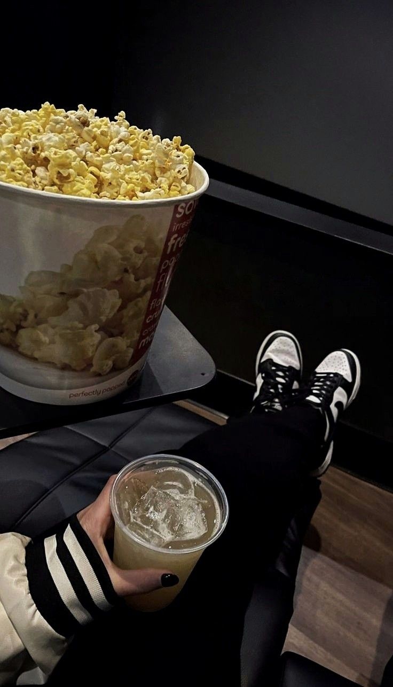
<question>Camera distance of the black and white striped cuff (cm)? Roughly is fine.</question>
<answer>52</answer>
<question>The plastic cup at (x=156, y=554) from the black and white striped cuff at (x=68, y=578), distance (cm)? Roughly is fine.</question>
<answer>7</answer>
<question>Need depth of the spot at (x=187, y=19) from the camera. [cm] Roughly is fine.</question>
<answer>97</answer>
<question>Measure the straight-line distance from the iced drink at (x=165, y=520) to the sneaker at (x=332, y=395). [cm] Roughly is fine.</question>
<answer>52</answer>
